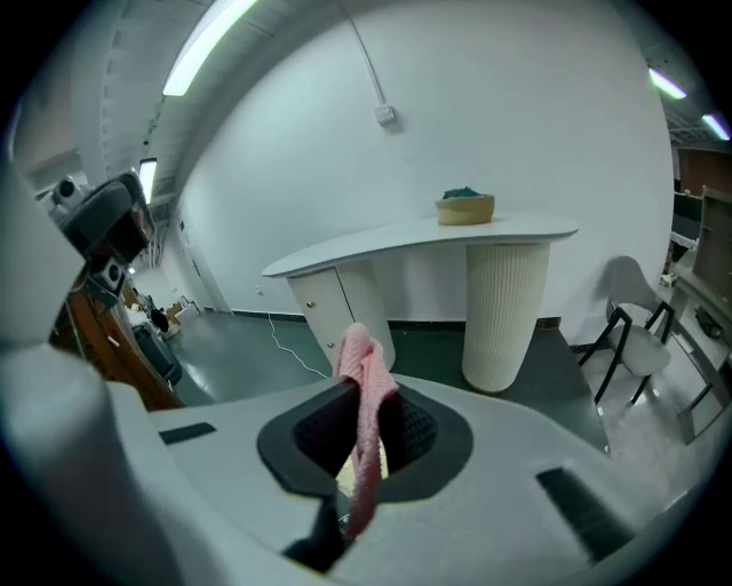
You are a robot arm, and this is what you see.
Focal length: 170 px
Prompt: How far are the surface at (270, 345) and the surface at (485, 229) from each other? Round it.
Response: approximately 6 feet

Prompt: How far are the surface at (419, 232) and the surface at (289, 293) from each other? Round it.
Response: approximately 5 feet

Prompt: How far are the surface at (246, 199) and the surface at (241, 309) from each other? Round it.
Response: approximately 6 feet

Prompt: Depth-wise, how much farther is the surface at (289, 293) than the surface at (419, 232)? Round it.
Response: approximately 3 feet

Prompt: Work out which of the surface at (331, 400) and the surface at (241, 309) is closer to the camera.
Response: the surface at (331, 400)

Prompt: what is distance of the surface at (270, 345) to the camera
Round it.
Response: approximately 5 feet

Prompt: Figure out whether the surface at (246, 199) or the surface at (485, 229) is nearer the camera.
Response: the surface at (485, 229)

